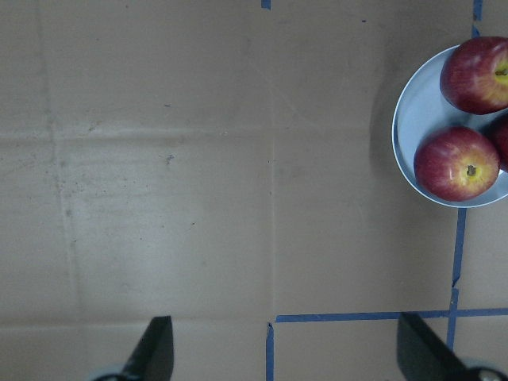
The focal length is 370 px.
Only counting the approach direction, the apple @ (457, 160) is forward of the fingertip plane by 221 millimeters.
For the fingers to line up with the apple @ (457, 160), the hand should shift 190 millimeters right.
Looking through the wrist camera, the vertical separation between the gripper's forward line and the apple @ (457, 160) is 67 millimeters up.
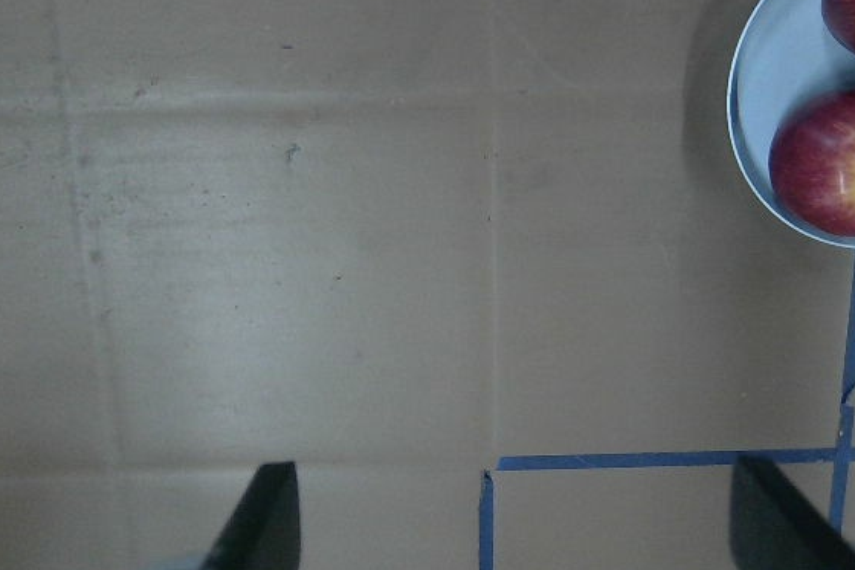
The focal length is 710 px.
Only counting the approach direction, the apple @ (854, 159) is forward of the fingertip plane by 214 millimeters.
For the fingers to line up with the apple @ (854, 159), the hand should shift 190 millimeters right.
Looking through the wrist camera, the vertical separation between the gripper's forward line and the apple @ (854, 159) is 68 millimeters up.
